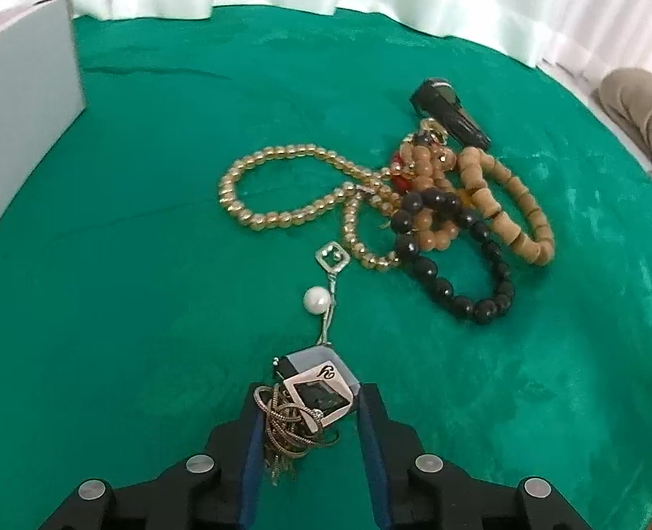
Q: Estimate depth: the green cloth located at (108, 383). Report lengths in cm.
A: 11.7 cm
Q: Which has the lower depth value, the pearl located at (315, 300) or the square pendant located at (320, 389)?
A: the square pendant
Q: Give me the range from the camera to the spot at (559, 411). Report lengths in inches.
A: 5.7 in
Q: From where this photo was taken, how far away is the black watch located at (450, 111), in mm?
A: 250 mm
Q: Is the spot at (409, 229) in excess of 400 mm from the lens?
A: nope
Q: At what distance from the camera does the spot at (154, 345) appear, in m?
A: 0.130 m
